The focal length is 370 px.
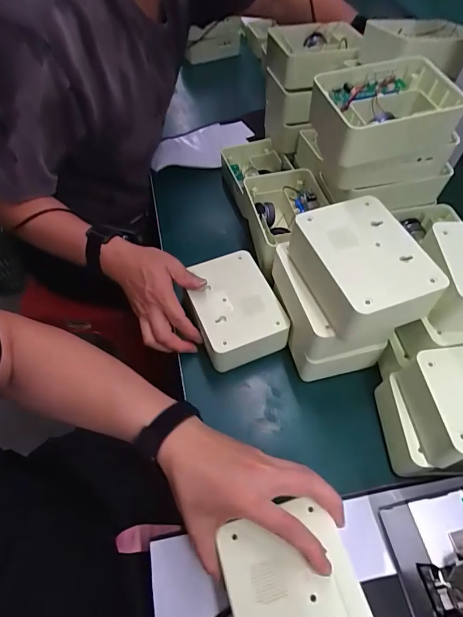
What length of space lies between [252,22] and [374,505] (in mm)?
972

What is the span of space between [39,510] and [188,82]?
107.9 centimetres

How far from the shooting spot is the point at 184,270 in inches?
18.84

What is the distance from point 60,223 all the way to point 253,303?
0.933 ft

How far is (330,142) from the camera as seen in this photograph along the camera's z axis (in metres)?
0.493

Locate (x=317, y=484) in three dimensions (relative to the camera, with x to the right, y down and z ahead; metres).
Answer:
(0.074, 0.152, 0.318)

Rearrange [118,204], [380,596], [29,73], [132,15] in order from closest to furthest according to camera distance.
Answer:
[380,596], [29,73], [132,15], [118,204]

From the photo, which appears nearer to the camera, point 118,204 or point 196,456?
point 196,456

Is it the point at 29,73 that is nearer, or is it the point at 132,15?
the point at 29,73

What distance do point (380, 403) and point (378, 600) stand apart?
19.4 centimetres

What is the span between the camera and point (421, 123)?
1.267 feet

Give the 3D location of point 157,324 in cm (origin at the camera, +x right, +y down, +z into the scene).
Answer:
(-9.5, 2.0, 46.8)

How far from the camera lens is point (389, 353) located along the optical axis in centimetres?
44.1

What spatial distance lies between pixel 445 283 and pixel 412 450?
0.171 m

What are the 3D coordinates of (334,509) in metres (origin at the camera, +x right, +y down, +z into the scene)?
(0.089, 0.174, 0.320)

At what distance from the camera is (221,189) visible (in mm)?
648

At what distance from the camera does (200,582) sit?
35.8 centimetres

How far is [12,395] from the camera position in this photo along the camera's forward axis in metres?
0.370

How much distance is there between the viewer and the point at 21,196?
50.6cm

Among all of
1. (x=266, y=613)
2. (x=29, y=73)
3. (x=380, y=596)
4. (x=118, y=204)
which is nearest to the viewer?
(x=266, y=613)

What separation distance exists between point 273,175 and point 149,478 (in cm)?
46.5

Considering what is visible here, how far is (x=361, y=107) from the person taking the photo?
0.421 metres
